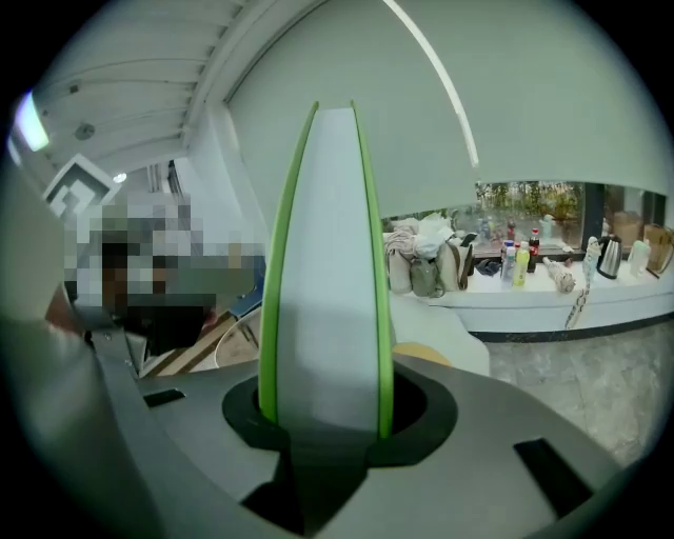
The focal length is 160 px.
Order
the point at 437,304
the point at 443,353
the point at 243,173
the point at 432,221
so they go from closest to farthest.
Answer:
the point at 443,353 < the point at 437,304 < the point at 432,221 < the point at 243,173

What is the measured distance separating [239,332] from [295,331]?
1308 millimetres

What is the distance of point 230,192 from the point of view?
1296 millimetres

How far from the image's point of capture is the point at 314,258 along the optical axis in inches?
2.99

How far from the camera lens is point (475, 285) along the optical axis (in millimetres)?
685

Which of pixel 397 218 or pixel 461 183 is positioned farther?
pixel 397 218

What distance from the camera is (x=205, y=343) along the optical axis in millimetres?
1455

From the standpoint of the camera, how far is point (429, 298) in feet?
2.537

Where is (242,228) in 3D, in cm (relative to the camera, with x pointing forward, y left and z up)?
(143.8, 96.6, 43.1)

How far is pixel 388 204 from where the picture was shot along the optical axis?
0.877m

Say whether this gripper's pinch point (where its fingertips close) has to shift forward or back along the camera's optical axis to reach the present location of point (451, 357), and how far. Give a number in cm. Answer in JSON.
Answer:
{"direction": "forward", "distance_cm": 46.0}

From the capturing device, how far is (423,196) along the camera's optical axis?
2.473 ft

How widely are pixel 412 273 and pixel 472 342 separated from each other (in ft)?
1.486

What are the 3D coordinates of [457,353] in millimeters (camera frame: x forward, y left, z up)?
(565, -525, -361)

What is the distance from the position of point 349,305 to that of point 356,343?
0.67 inches

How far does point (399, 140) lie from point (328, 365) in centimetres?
100.8

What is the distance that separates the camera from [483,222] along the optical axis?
954mm

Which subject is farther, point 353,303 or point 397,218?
point 397,218

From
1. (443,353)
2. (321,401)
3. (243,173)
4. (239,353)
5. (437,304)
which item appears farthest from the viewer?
(243,173)

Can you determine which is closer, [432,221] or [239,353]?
[239,353]

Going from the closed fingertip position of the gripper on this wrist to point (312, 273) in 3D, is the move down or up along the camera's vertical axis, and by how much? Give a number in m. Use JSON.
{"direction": "up", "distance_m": 0.052}

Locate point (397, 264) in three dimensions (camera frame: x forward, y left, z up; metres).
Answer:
(0.810, -0.309, 0.036)

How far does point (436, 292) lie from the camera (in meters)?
0.691

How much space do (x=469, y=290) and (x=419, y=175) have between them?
64.9 centimetres

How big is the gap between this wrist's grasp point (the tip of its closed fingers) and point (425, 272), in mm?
703

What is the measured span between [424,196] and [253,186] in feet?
5.027

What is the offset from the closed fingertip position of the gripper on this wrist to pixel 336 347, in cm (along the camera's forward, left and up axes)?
(-4.0, -0.6, 2.0)
